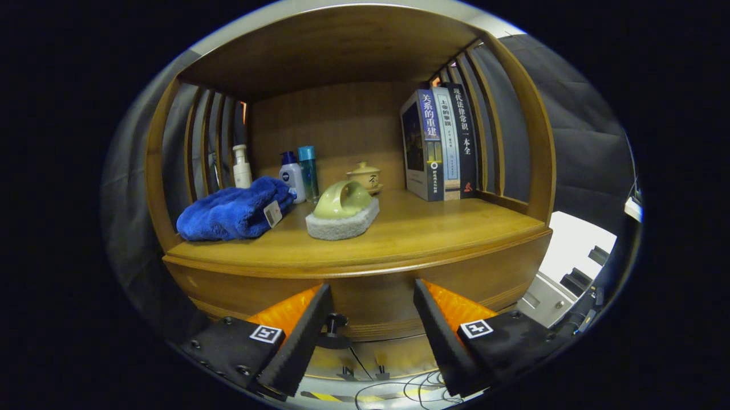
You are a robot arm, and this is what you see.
closer to camera (the bench at <433, 227> vs the point at <340, 146>): the bench at <433, 227>
closest to lens, the point at <488, 211> or the point at <439, 263>: the point at <439, 263>
more distant: the point at <407, 163> or the point at <523, 250>: the point at <407, 163>
